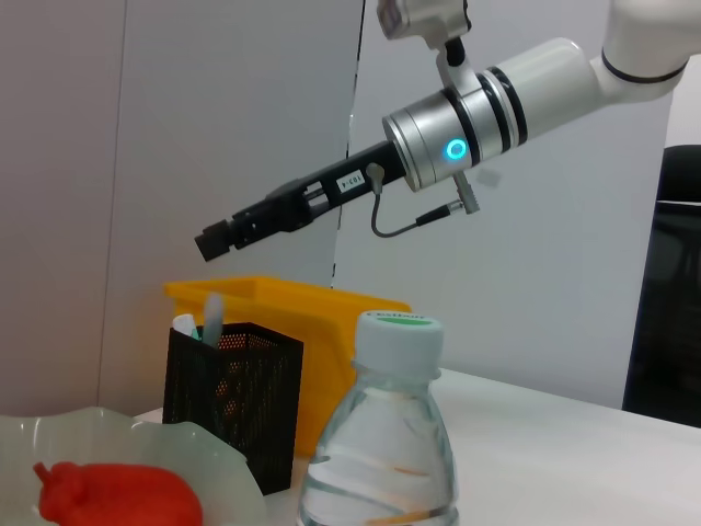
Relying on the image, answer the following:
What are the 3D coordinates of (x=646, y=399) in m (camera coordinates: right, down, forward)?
(0.924, 0.408, 2.052)

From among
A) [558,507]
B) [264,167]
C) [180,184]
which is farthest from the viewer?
[264,167]

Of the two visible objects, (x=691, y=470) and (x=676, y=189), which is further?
(x=676, y=189)

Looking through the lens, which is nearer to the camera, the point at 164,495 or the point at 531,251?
the point at 164,495

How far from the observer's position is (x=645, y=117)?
80.1 centimetres

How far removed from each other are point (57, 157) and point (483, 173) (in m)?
0.528

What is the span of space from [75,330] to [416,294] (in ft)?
1.547

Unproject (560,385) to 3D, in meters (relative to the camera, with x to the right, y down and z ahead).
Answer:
(0.276, 0.152, 0.855)

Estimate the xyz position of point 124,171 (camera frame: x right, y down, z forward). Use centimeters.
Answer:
(-19.2, -8.3, 59.0)

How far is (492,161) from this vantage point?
86.1 cm

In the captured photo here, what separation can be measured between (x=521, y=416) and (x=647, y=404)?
1546 mm

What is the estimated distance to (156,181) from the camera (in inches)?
24.56

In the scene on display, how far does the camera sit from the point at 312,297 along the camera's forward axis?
2.202 ft

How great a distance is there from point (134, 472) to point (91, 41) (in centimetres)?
35.4

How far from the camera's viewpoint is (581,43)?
81.9 centimetres

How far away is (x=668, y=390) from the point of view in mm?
2023

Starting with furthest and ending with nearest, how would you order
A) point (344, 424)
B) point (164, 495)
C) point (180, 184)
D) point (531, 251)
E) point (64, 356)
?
point (531, 251) > point (180, 184) > point (64, 356) > point (164, 495) > point (344, 424)

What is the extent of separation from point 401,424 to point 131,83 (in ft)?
1.505

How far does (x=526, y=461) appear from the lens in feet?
1.945

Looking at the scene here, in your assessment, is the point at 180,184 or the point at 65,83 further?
the point at 180,184

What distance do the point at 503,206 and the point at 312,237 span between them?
25.0cm

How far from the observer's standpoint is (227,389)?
1.446ft

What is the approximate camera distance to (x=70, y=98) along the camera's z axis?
1.754ft
